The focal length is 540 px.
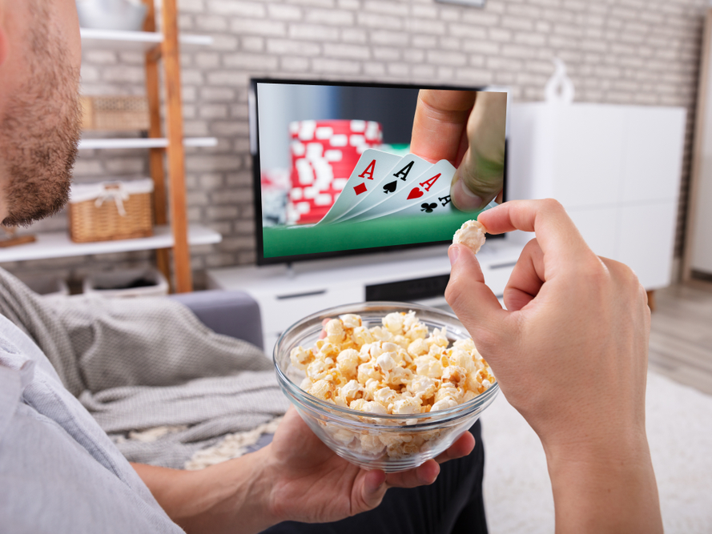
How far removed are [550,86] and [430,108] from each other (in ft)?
10.2

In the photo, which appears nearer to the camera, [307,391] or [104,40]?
[307,391]

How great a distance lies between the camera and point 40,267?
8.03 feet

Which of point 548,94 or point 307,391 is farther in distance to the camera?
point 548,94

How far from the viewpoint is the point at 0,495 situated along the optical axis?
395 mm

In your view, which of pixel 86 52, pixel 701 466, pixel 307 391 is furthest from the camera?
pixel 86 52

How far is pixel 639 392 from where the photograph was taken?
489 millimetres

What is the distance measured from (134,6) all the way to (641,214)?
324 cm

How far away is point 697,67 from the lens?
4435mm

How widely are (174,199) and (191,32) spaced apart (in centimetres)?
91

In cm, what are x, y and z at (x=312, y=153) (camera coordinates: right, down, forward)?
(-8, -21, 101)

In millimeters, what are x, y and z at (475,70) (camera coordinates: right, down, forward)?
(749, -1231, 3369)

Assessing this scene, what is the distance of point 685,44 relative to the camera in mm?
4314

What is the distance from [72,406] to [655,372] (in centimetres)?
281

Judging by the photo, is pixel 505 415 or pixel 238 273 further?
pixel 238 273

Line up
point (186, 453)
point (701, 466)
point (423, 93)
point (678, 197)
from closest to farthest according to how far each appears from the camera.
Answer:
point (423, 93)
point (186, 453)
point (701, 466)
point (678, 197)

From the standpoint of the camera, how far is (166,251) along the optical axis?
2600mm

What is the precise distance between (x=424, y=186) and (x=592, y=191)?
3.20 m

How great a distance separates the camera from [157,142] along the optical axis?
7.05 feet

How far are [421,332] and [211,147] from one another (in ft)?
7.39

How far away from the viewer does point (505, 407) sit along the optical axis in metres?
2.34

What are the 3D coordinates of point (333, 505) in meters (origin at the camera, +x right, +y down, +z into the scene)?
(-0.03, 0.36, 0.81)

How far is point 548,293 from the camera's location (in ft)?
1.54
